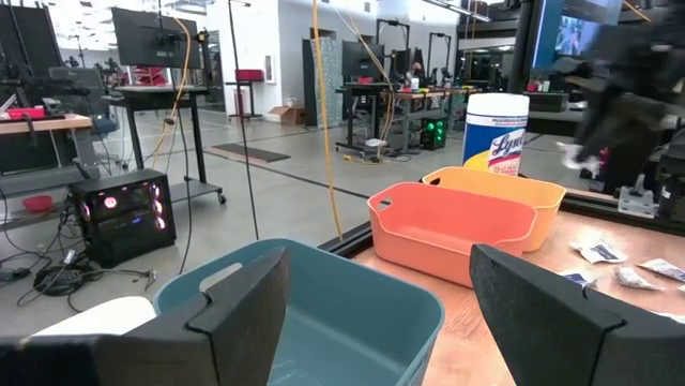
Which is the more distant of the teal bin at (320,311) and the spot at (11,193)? spot at (11,193)
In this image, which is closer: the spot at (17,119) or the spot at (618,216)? spot at (618,216)
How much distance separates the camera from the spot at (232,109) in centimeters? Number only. 498.3
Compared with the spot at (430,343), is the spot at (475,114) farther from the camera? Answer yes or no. yes
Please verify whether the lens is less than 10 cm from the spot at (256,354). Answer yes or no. yes
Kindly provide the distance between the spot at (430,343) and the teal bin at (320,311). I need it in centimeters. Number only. 14.7
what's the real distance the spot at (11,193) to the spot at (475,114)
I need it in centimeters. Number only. 217.5
